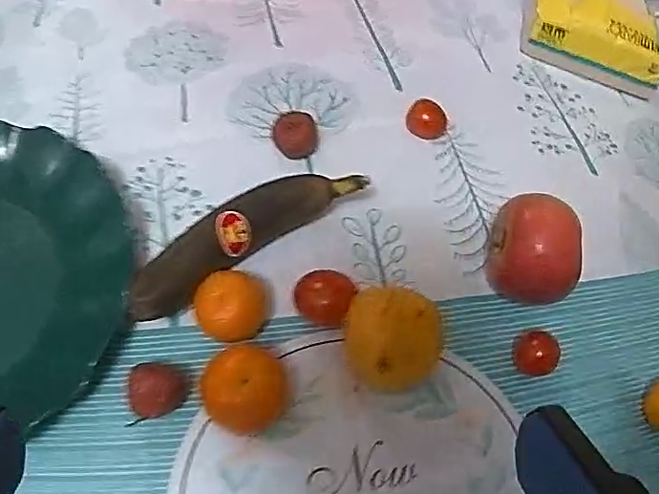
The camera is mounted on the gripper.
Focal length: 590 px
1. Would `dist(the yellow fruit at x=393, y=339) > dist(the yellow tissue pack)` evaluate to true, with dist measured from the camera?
no
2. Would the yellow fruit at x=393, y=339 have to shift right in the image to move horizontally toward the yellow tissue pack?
yes
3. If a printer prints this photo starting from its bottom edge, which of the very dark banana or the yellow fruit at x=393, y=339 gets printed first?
the yellow fruit
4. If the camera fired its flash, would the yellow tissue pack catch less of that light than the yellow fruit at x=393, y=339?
yes
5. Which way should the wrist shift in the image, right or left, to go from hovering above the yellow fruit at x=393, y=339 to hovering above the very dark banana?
left
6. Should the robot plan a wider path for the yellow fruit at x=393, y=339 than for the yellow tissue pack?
no
